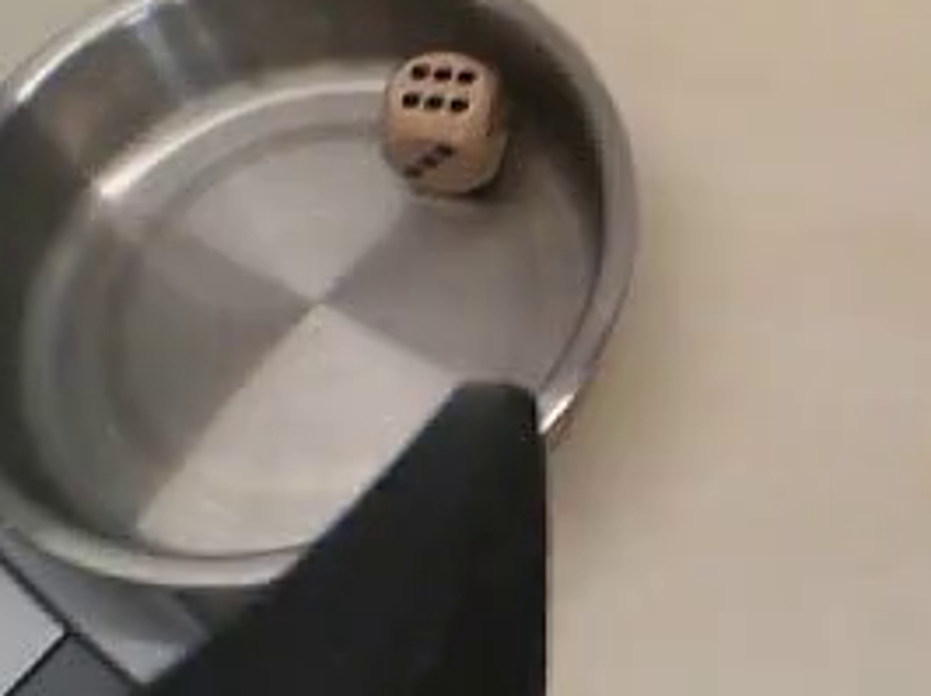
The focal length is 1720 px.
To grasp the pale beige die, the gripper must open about 0.03 m.
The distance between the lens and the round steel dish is 0.44 m.
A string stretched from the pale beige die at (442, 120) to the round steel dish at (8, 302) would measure 0.12 m.
